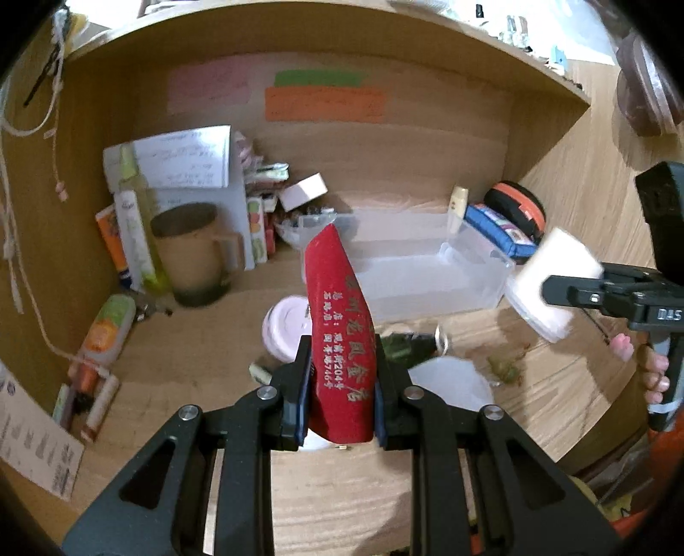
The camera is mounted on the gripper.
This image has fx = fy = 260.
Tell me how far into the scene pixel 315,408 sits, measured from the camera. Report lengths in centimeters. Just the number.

8.2

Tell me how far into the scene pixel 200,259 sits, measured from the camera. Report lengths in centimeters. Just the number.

27.3

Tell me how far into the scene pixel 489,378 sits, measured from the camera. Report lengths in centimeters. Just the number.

23.0

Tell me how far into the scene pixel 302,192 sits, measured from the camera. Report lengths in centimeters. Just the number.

39.0

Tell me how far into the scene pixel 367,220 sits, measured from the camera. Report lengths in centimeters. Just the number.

38.7

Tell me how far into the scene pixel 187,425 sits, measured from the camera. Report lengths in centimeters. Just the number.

5.9

